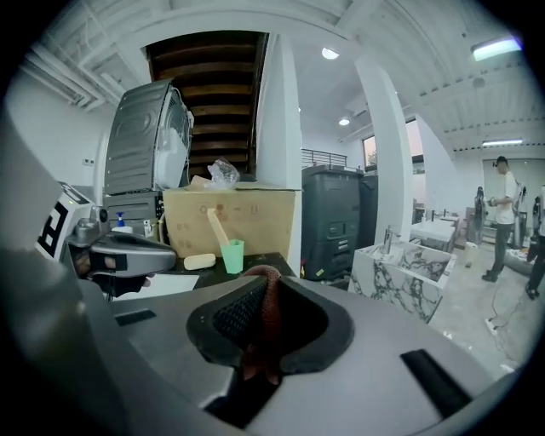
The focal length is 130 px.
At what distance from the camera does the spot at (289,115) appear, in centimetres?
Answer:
~68.8 cm
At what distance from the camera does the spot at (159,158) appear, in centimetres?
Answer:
~62.0 cm
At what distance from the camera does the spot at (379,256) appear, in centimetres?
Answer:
~58.8 cm
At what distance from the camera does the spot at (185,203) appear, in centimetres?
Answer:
~41.2 cm
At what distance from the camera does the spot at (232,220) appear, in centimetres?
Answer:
~45.9 cm
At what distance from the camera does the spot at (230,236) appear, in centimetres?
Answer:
~47.3 cm
